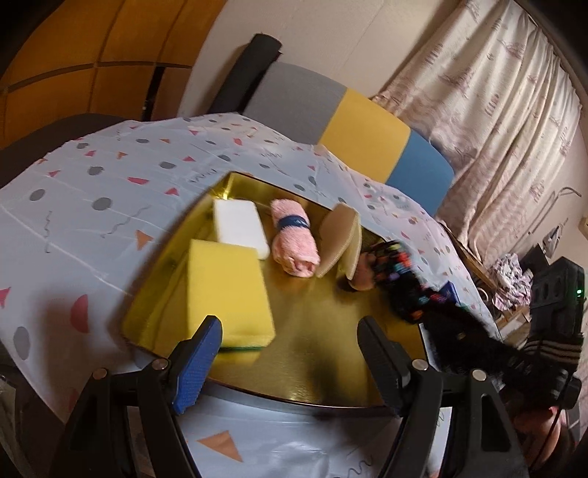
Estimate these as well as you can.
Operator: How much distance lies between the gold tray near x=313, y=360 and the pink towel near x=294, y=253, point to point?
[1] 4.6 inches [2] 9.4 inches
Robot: 1
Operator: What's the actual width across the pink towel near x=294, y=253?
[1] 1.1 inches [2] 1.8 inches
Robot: 2
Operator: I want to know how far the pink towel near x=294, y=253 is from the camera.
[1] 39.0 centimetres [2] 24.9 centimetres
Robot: 2
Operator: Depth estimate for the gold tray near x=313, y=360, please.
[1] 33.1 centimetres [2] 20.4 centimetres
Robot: 2
